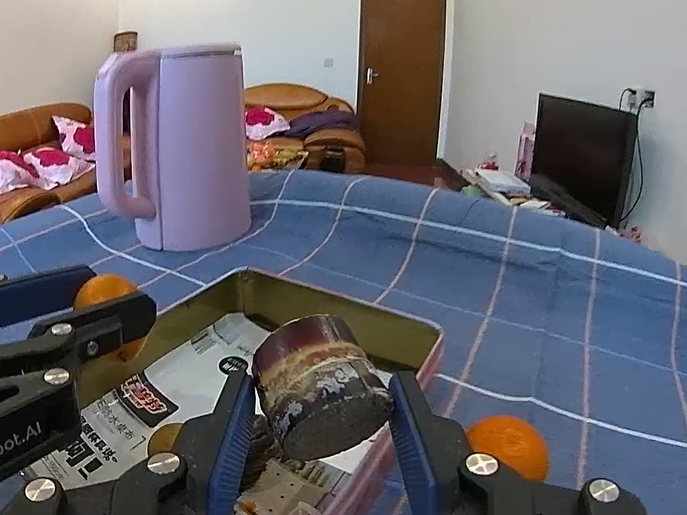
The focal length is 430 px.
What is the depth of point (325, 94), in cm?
394.9
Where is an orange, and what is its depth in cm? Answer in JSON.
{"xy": [506, 437], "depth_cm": 17.0}
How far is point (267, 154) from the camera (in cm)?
220.9
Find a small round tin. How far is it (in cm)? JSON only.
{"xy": [322, 394], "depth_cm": 10.0}
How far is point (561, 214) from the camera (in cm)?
157.4
